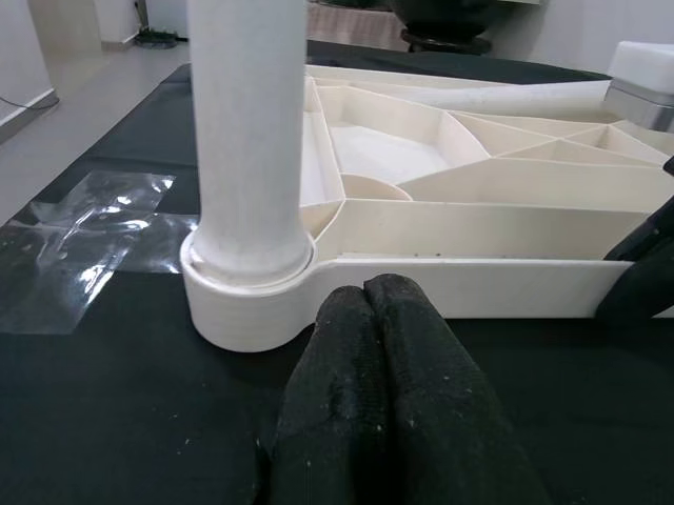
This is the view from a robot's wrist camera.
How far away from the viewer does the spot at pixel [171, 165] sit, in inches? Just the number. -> 13.9
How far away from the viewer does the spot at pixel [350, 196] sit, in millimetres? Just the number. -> 249
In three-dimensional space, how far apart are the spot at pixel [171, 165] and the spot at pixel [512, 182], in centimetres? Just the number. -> 26.5
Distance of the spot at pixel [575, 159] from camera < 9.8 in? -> no
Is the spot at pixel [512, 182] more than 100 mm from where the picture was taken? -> yes
